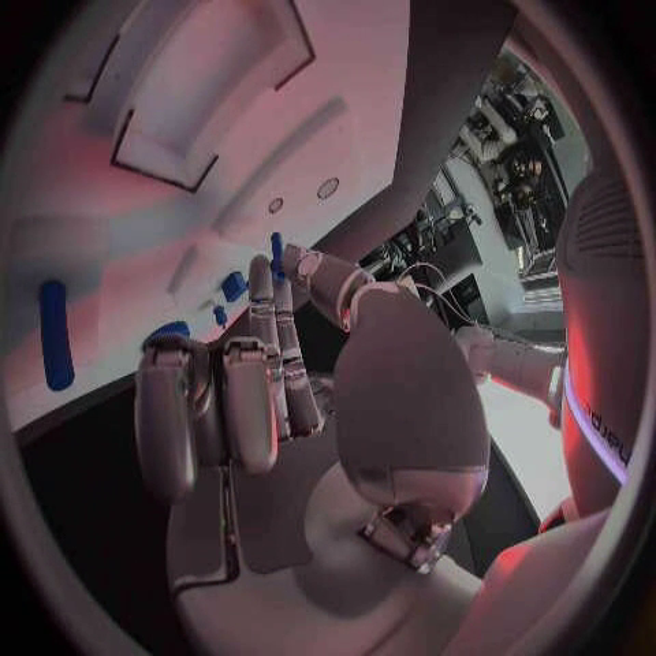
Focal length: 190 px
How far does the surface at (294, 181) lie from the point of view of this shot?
11.8 cm
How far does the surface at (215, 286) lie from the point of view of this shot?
17.0 cm
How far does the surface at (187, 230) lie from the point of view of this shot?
9.1 cm
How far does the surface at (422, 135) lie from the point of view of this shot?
14.4 cm
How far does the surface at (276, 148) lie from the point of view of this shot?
8.4 cm
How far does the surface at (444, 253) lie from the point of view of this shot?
116.2 cm
